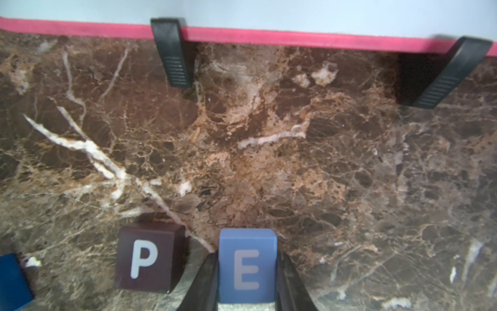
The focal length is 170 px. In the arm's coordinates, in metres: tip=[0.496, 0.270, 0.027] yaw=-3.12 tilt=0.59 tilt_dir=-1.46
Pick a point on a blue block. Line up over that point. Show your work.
Blue block: at (247, 246)
Spot straight below the gripper: (246, 259)
Gap right in the picture ≈ 0.001 m
Gap up in the picture ≈ 0.010 m
Picture right, in the arm's axes = (cos(yaw), sin(yaw)) = (cos(-3.12), sin(-3.12)) = (-1.000, -0.022)
Picture up, in the arm's axes = (-sin(yaw), cos(yaw)) = (0.022, -1.000)
Move = gap right × picture right + gap up × picture up = 0.001 × (-1.000, -0.022) + 0.010 × (0.022, -1.000) = (-0.001, -0.010) m
Goal = tip + move = (0.496, 0.270) + (-0.001, -0.010) = (0.495, 0.260) m
Distance to move = √((-0.001)² + (-0.010)²) = 0.010 m
Lined up to begin with (within 0.02 m)? 0.010 < 0.02, so yes
